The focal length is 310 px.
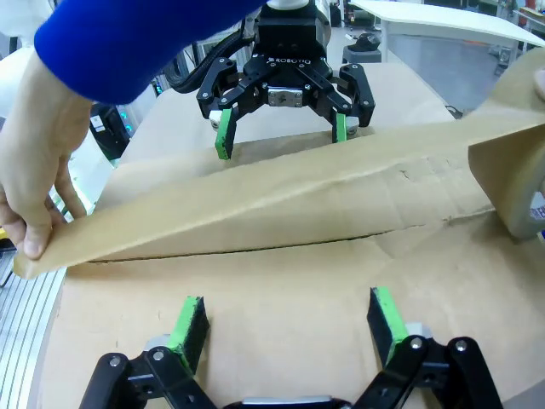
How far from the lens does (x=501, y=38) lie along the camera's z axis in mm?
1027

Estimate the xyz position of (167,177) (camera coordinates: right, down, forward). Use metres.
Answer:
(-0.154, -0.049, 0.429)

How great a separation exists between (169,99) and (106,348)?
546 mm

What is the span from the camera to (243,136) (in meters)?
0.477

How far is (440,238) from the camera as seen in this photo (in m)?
0.293

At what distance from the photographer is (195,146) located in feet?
1.571

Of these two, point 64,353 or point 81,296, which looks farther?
point 81,296

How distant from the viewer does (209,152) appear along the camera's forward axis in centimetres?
46.2

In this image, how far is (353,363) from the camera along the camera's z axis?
0.223m

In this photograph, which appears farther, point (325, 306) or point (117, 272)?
point (117, 272)

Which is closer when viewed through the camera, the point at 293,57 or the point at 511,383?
the point at 511,383

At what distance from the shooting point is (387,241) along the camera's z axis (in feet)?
0.989

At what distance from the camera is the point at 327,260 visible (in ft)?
0.974

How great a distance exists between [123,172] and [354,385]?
0.442m

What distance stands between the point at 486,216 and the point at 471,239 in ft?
0.162

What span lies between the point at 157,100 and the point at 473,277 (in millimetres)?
685

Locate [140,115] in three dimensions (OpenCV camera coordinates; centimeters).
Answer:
(-96.7, -69.9, 203.7)
